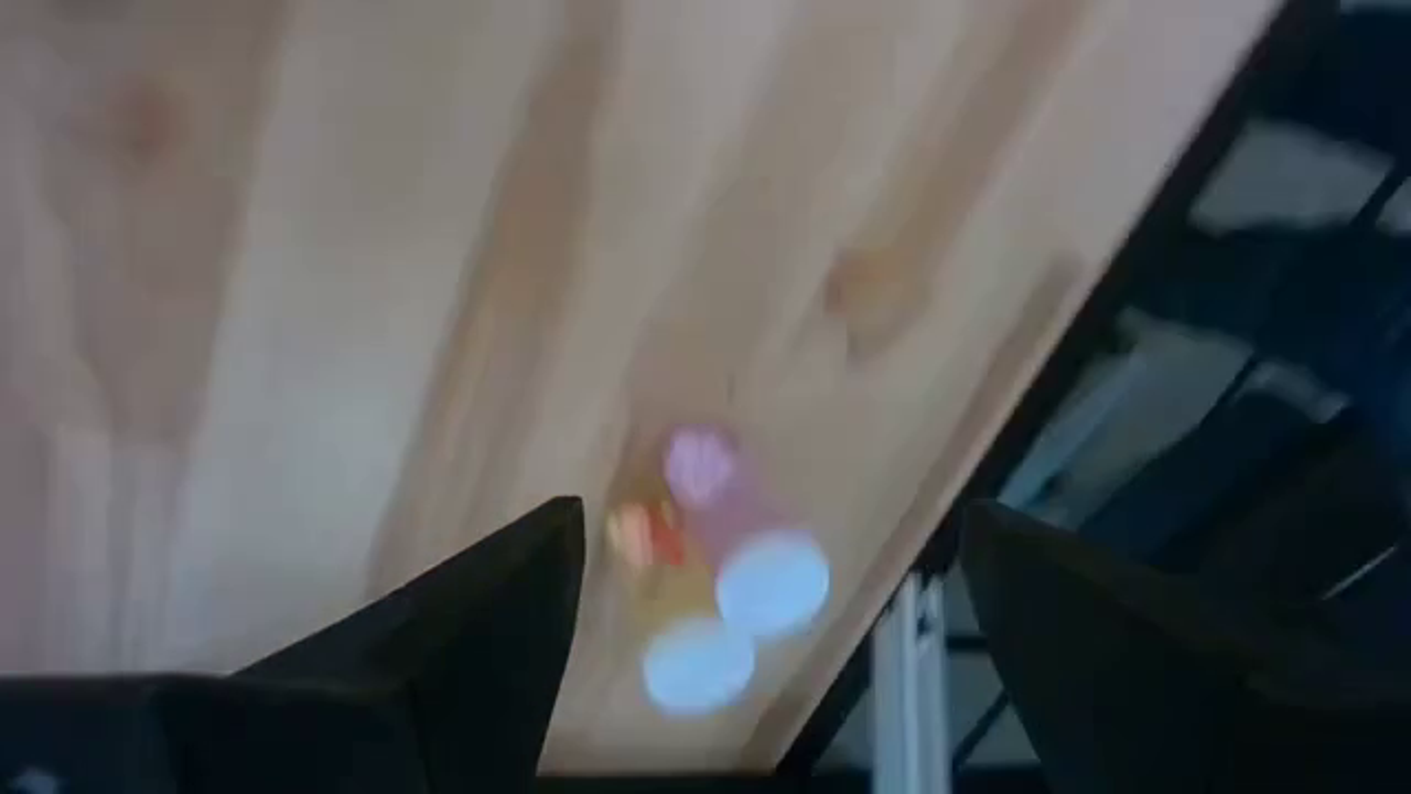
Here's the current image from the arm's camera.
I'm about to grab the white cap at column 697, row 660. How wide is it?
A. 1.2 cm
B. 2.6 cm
B
